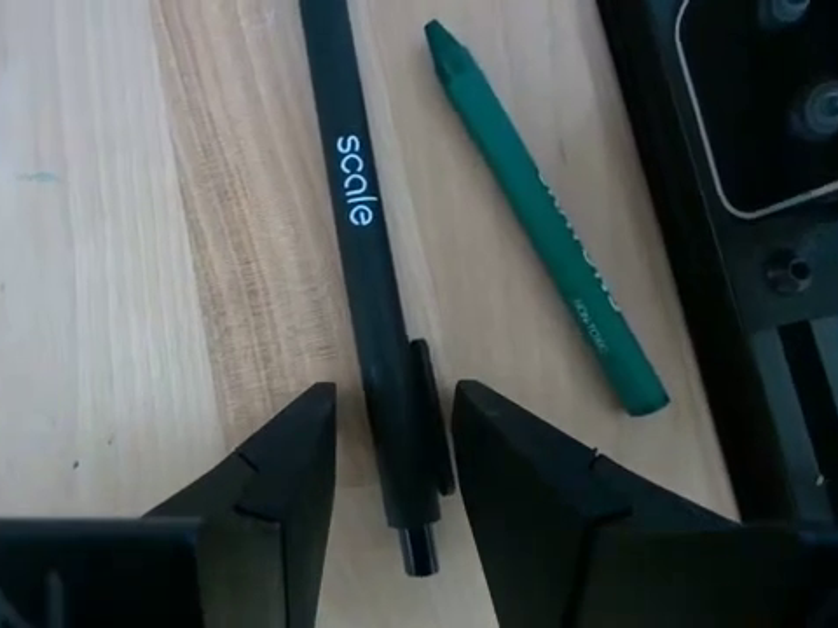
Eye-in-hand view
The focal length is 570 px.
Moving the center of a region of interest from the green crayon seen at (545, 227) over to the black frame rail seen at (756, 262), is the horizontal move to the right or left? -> right
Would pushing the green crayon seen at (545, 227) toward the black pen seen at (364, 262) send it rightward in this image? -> no
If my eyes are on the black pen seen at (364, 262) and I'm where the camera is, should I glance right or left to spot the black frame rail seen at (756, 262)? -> right
